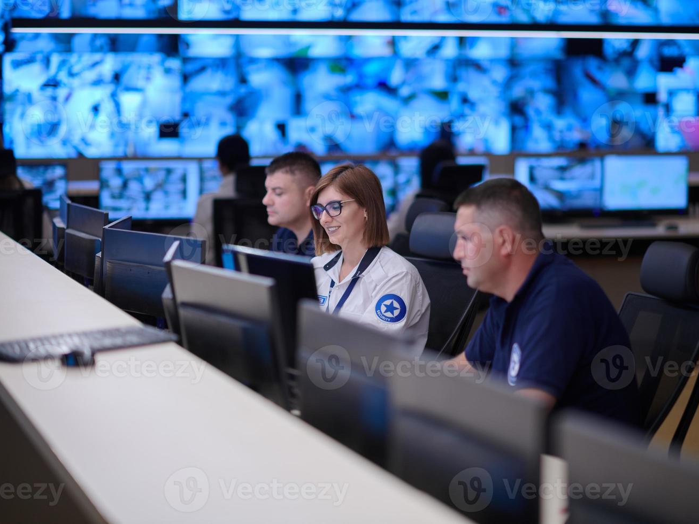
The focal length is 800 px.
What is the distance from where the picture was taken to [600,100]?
666cm

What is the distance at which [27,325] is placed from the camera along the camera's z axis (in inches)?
75.9

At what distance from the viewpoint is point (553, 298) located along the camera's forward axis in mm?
1699

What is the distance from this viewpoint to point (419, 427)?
1.05m

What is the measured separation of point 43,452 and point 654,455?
150 cm

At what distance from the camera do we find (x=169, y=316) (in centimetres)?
193

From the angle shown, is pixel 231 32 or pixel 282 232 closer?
pixel 282 232

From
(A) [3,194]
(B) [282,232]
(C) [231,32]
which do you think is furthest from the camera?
(C) [231,32]

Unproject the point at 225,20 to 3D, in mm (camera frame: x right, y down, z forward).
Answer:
(-805, -1577, 5209)

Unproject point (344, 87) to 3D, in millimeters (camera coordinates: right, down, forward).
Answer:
(-43, -1399, 6405)

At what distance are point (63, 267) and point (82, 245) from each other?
0.54m

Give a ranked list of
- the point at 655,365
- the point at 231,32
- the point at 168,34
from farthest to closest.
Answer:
1. the point at 168,34
2. the point at 231,32
3. the point at 655,365

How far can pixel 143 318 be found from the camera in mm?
2461

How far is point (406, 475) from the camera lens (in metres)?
1.10

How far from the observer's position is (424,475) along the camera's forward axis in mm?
1072

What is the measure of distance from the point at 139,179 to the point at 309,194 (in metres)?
2.61

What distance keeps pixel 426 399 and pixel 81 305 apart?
143 centimetres

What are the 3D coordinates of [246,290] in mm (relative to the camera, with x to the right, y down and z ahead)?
(-186, 52, 1439)

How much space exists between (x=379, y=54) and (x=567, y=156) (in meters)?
1.80

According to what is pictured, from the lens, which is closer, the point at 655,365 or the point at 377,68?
the point at 655,365

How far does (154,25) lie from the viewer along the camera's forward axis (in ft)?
16.9

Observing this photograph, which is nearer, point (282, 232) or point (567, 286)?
point (567, 286)

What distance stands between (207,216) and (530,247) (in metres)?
3.12
